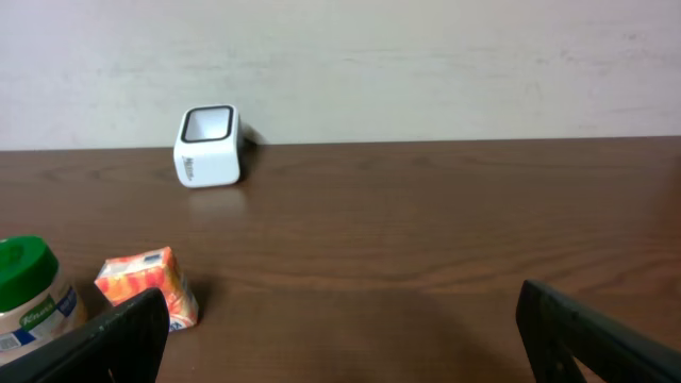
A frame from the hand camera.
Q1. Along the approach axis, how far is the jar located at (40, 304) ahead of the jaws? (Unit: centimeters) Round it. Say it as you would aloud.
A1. Thirteen centimetres

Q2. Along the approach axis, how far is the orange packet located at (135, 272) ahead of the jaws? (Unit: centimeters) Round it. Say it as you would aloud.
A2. Thirteen centimetres

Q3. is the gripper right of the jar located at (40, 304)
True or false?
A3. True

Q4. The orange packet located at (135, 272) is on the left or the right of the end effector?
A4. Left

